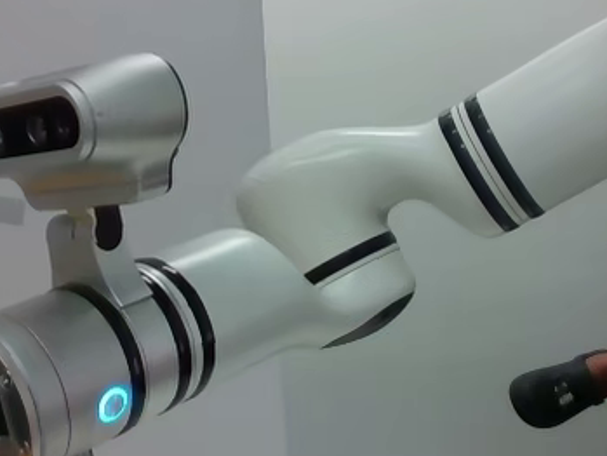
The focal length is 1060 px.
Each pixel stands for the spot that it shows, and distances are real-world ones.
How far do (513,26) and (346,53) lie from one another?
1.202 feet

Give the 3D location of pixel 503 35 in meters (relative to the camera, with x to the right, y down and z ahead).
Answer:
(0.435, -0.420, 2.365)

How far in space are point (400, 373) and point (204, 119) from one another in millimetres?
1945

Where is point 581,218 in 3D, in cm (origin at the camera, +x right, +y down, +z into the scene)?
(65.6, -2.2, 255.3)

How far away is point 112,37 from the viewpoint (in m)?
0.768

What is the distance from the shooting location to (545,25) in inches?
93.21

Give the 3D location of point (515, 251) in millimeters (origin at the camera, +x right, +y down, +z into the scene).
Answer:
(508, 57, 2573)

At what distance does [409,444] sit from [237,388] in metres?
1.960

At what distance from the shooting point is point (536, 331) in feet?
8.532

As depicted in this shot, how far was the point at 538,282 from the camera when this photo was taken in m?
2.580

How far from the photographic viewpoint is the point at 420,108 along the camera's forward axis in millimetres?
2370

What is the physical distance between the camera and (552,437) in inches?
105.00

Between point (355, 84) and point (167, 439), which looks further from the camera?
point (355, 84)

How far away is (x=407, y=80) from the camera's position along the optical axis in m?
2.362

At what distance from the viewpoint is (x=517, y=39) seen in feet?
7.766

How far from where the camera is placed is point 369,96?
2364 mm

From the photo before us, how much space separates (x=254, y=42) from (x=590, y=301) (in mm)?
1978

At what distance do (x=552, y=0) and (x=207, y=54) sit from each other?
1.744m

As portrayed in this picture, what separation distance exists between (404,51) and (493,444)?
3.334 feet
